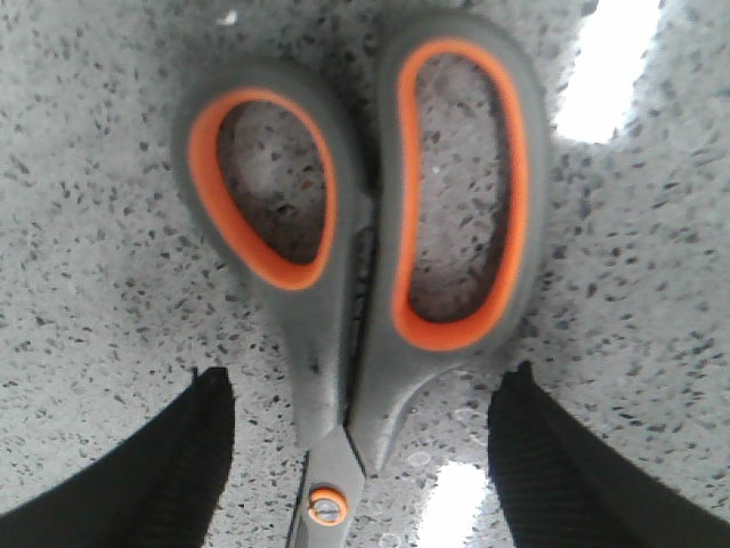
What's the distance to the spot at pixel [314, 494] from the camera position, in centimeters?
Roughly 15 cm from the viewpoint.
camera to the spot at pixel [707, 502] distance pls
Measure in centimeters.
About 14 cm from the camera.
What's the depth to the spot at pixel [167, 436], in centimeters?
Estimated at 8 cm.
